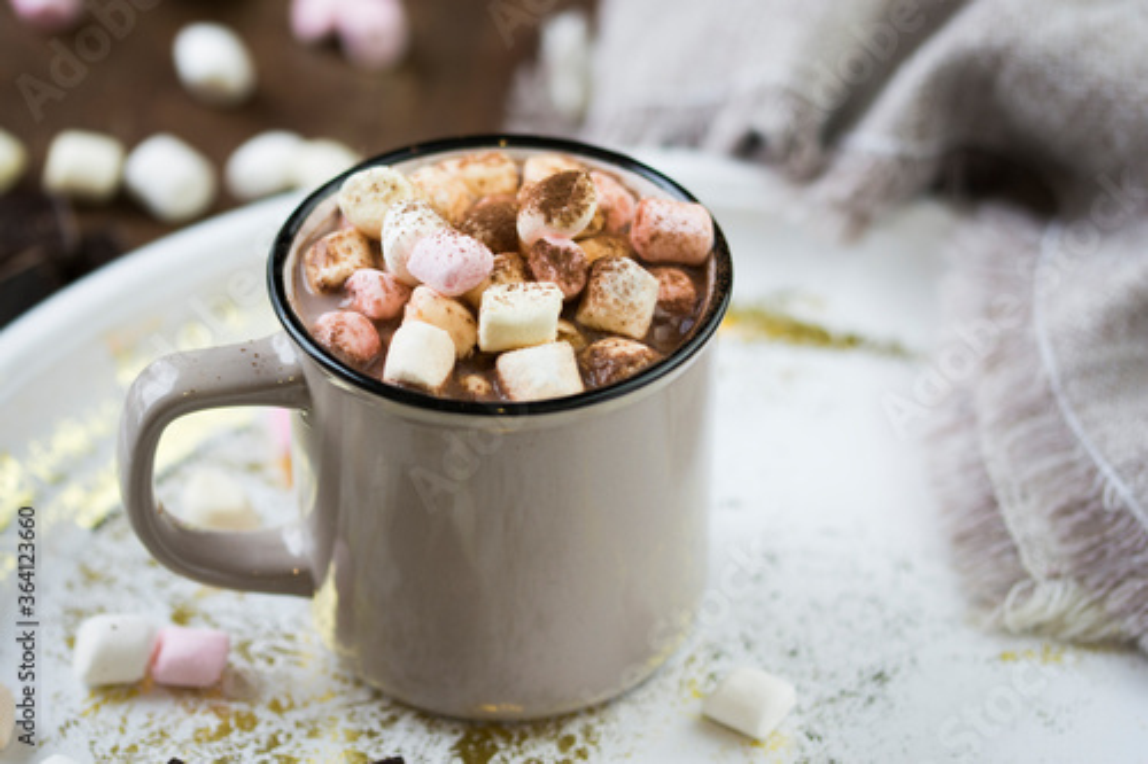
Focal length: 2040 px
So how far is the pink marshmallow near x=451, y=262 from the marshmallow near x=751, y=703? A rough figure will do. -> 11 cm
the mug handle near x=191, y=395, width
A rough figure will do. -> 4 cm
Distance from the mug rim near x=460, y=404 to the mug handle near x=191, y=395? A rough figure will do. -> 5 cm
